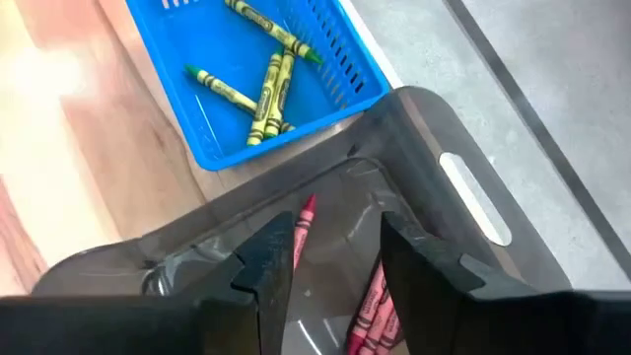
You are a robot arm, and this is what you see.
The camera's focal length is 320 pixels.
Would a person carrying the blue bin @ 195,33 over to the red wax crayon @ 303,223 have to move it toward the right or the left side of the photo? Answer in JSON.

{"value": "right"}

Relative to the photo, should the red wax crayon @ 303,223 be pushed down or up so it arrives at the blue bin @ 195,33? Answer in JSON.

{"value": "up"}

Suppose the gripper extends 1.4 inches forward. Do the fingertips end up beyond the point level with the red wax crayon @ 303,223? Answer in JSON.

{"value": false}

